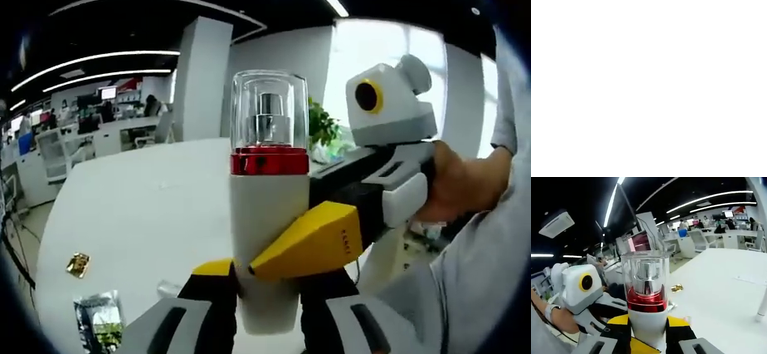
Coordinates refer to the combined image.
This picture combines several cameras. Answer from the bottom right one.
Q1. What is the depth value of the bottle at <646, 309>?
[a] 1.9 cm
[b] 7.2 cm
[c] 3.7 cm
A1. b

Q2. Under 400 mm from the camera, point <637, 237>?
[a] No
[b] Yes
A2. a

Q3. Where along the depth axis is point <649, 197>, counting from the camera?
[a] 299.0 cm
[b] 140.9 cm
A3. a

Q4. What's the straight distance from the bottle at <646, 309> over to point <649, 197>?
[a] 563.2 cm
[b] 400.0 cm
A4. b

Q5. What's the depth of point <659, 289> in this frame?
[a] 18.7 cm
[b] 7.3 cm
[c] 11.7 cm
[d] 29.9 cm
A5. b

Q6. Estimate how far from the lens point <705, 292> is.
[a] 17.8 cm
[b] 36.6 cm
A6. b

